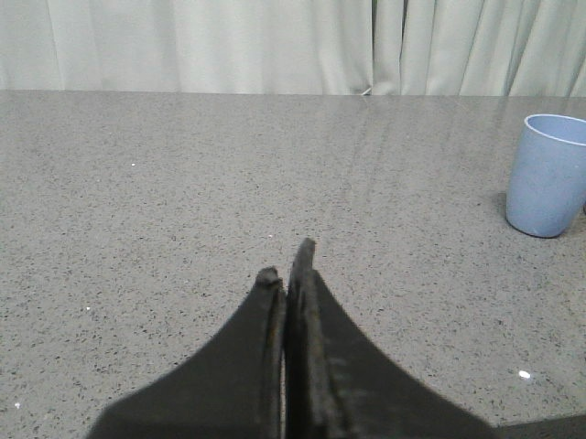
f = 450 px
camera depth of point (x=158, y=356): 11.7 in.
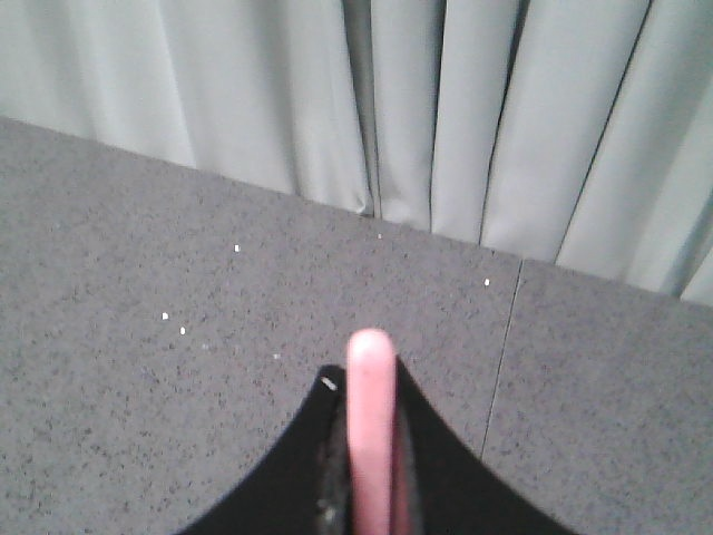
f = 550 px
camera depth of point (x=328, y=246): 20.1 in.
